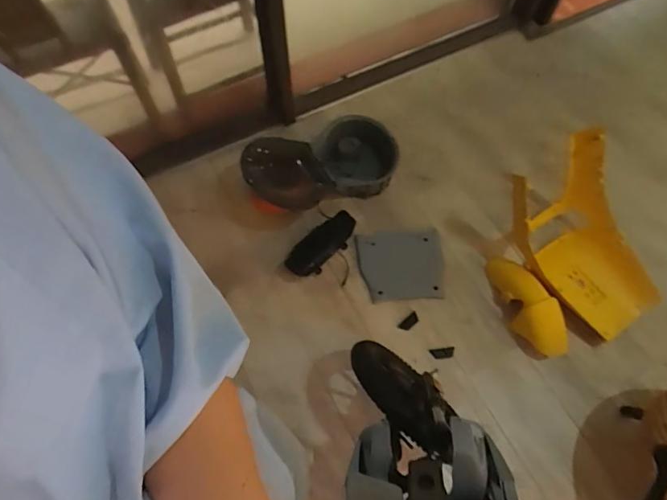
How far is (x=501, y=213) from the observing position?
1.46 metres

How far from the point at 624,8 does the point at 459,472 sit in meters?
1.69

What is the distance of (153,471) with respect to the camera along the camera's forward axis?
29.1 cm

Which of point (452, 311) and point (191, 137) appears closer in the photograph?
point (452, 311)

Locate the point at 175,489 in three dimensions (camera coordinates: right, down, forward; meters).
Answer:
(-0.101, 0.154, 0.287)

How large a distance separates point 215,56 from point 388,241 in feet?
3.12

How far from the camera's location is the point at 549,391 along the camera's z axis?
1348 millimetres

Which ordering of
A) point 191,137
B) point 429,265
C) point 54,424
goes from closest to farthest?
point 54,424 → point 429,265 → point 191,137

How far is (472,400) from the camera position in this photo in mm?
1359

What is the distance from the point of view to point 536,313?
132.4 cm

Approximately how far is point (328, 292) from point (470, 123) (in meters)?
0.84

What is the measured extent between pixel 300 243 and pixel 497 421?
805 mm

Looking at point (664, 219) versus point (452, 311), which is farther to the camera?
point (664, 219)

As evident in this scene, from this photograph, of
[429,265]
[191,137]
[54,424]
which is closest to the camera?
[54,424]

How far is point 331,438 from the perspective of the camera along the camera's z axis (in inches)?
52.92

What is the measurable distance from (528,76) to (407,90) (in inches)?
17.00

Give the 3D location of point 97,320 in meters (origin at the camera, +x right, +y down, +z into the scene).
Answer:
(-0.143, 0.043, 0.268)

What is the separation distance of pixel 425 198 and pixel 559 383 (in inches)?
27.47

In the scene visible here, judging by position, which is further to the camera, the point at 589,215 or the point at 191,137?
the point at 191,137

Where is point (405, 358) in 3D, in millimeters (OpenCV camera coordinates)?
(222, 336, 1404)

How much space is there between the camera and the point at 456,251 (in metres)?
1.49

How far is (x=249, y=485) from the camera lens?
0.28 metres

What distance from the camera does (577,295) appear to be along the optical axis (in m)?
1.43
